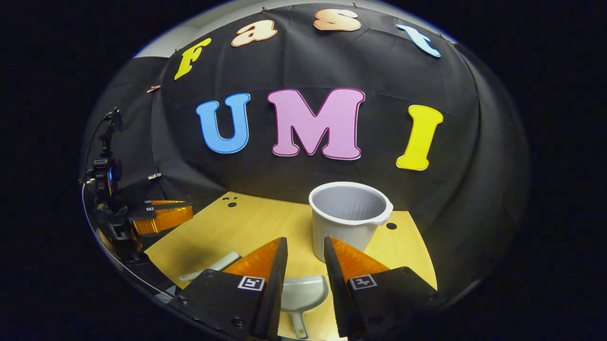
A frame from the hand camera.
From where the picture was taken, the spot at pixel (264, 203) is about 77.1 cm away.
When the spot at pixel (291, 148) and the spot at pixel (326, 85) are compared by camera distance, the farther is the spot at pixel (291, 148).
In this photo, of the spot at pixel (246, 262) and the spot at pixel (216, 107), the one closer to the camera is the spot at pixel (246, 262).
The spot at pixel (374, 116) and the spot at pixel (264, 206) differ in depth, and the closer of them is the spot at pixel (374, 116).
